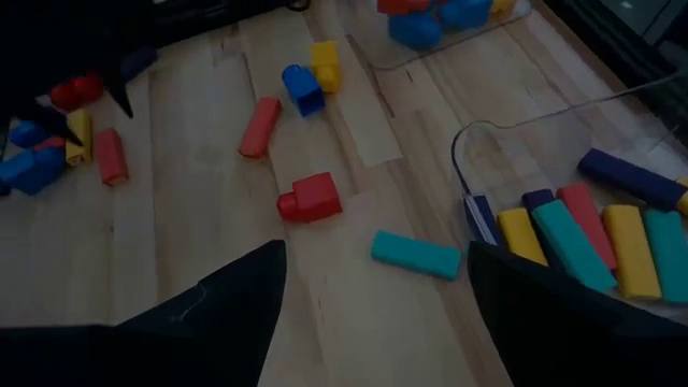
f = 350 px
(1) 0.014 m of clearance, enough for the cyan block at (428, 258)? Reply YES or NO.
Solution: NO
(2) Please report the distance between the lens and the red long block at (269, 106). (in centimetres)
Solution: Roughly 40.4 cm
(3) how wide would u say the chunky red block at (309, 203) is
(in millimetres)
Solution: Roughly 57 mm
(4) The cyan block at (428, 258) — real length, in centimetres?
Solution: Roughly 7.4 cm
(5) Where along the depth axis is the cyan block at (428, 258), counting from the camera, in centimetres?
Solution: Roughly 30.1 cm
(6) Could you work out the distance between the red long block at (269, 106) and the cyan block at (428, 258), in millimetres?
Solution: Roughly 246 mm
